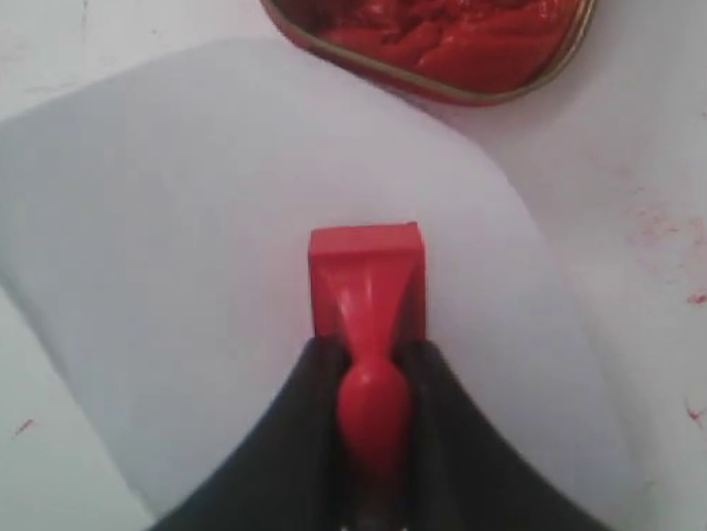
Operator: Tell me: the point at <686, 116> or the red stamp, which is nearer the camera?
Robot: the red stamp
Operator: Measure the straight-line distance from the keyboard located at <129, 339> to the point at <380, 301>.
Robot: I don't see any keyboard in this image.
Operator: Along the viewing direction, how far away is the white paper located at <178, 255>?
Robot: roughly 173 millimeters
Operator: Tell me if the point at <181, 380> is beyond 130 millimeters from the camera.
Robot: yes
